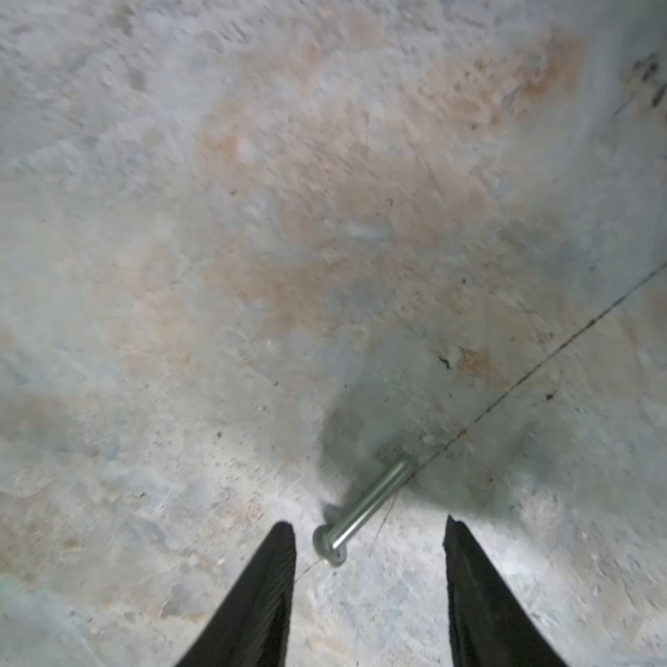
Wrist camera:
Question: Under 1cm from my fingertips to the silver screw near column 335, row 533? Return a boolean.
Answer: false

